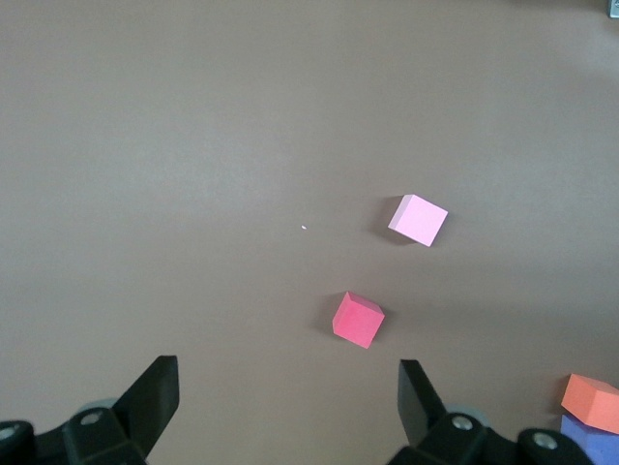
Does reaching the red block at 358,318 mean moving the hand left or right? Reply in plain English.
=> From the hand's current position, the red block at 358,318 is to the right.
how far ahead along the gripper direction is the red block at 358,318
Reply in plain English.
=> The approach depth from the fingertips to the red block at 358,318 is about 41.3 centimetres.
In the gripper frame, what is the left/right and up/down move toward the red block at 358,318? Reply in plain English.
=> To center the red block at 358,318 on the tool axis, the gripper moves 8.1 centimetres to the right and 10.1 centimetres down.
